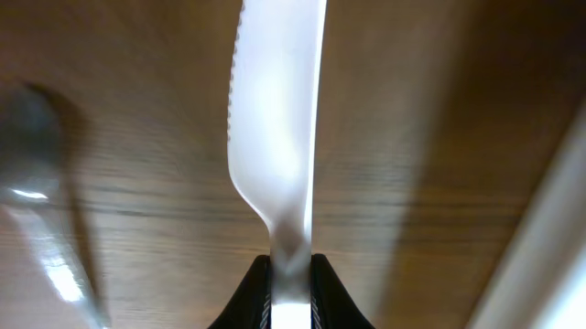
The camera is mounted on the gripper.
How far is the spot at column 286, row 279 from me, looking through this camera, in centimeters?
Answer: 9.5 cm.
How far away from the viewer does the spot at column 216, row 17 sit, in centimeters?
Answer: 10.7 cm.
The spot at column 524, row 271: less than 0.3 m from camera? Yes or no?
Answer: Yes.
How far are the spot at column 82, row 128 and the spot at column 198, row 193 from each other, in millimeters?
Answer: 52 mm.
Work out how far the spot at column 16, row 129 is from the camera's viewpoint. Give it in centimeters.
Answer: 11.8 cm.
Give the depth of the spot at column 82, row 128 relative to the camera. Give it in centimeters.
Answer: 11.9 cm.
